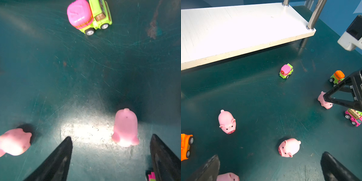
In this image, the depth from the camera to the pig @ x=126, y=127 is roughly 118 millimetres.
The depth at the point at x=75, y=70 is 163 millimetres.
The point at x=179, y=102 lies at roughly 117 millimetres from the camera.
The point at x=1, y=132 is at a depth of 221 millimetres.
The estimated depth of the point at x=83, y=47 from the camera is 156 millimetres.
